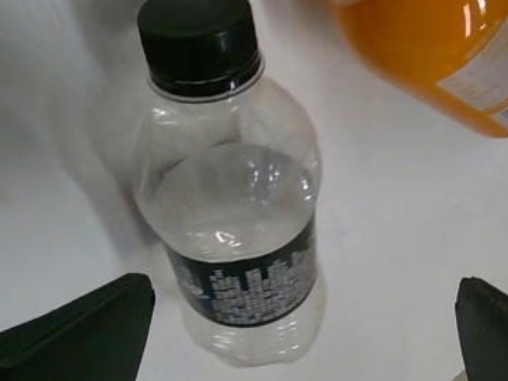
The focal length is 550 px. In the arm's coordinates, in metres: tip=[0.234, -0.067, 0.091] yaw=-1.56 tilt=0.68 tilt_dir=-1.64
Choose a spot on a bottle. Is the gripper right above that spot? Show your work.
Bottle: pixel (227, 150)
Spot straight below the gripper: (232, 210)
Offset right in the image: about 0.005 m
Offset up in the image: about 0.016 m
Image right, in the arm's axes = (cos(yaw), sin(yaw)) = (cos(-1.56), sin(-1.56)) = (0.011, -1.000)
Image up, in the arm's axes = (-sin(yaw), cos(yaw)) = (1.000, 0.011)
Move = offset right * image right + offset up * image up = 0.005 * (0.011, -1.000) + 0.016 * (1.000, 0.011) = (0.016, -0.005) m
New position = tip + move = (0.234, -0.067) + (0.016, -0.005) = (0.250, -0.072) m
Distance to move = sqrt(0.016^2 + (-0.005)^2) = 0.017 m
Lined up (within 0.02 m)? 0.017 < 0.02, so yes
